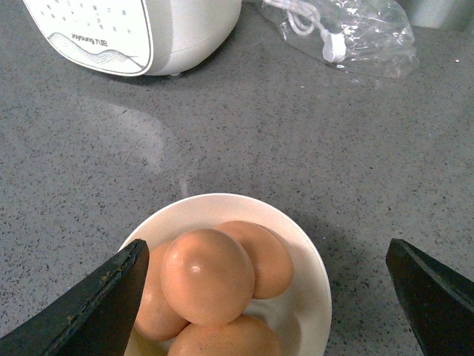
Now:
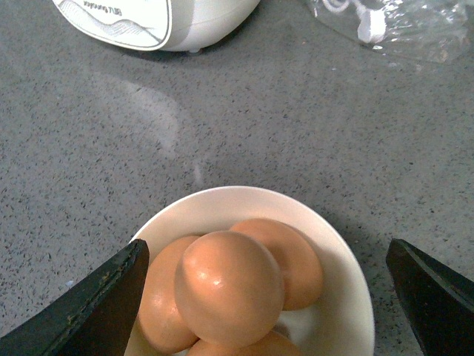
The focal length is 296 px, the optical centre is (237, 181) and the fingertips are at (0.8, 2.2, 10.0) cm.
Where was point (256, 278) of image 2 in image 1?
[228, 265]
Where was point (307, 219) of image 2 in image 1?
[278, 220]
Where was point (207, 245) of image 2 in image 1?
[187, 240]
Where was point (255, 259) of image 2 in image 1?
[228, 250]
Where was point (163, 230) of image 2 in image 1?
[151, 235]
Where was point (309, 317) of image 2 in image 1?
[282, 305]
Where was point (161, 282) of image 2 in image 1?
[151, 278]
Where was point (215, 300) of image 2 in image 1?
[194, 283]
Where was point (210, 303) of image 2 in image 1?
[191, 287]
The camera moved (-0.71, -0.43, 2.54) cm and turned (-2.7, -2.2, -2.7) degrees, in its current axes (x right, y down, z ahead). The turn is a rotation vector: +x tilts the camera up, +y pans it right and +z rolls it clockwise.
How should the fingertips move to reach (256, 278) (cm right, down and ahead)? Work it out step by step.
In image 1: (228, 265)
Lens distortion: small
Without the rotation = (228, 265) rotated by (2.7, 2.2, 2.7) degrees = (236, 250)
Parallax in y = 250 − 278 = -28 px
Pixels from centre = 250 − 181 = 69 px
Depth = (focal length × move down − pixels from centre × move ahead) ÷ parallax = (296 × (-0.43) − 69 × 2.54) ÷ (-28) = (-127.28 − 175.26) ÷ (-28) = -302.54 ÷ (-28) = 10.8 cm
Right of the camera = (x − centre x) × depth ÷ focal length = (256 − 237) × 10.8 ÷ 296 = 0.7 cm
Down from the camera = (y − centre y) × depth ÷ focal length = (278 − 181) × 10.8 ÷ 296 = 3.5 cm
Offset = (right, down, depth) − fingertips = (0.7, 3.5, 10.8) − (0.8, 2.2, 10.0) = (-0.1, 1.3, 0.8) cm
Between the fingers? maybe
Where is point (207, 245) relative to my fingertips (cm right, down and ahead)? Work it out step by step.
In image 1: (187, 240)
Lens distortion: small
Without the rotation = (187, 240) rotated by (2.7, 2.2, 2.7) degrees = (197, 223)
Parallax in y = 223 − 245 = -22 px
Pixels from centre = 223 − 181 = 42 px
Depth = (focal length × move down − pixels from centre × move ahead) ÷ parallax = (296 × (-0.43) − 42 × 2.54) ÷ (-22) = (-127.28 − 106.68) ÷ (-22) = -233.96 ÷ (-22) = 10.6 cm
Right of the camera = (x − centre x) × depth ÷ focal length = (207 − 237) × 10.6 ÷ 296 = -1.1 cm
Down from the camera = (y − centre y) × depth ÷ focal length = (245 − 181) × 10.6 ÷ 296 = 2.3 cm
Offset = (right, down, depth) − fingertips = (-1.1, 2.3, 10.6) − (0.8, 2.2, 10.0) = (-1.9, 0.1, 0.6) cm
Between the fingers? yes
